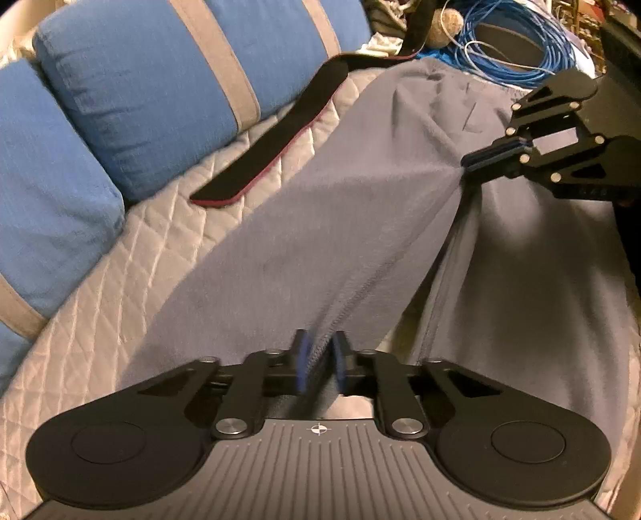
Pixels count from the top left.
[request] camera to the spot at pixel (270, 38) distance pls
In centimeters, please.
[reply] 34.7 cm or so.
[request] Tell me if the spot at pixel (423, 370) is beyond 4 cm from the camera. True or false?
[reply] true
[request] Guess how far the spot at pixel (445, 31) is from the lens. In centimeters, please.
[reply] The spot at pixel (445, 31) sits about 44.5 cm away.
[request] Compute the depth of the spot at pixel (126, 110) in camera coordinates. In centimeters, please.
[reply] That's 27.3 cm.
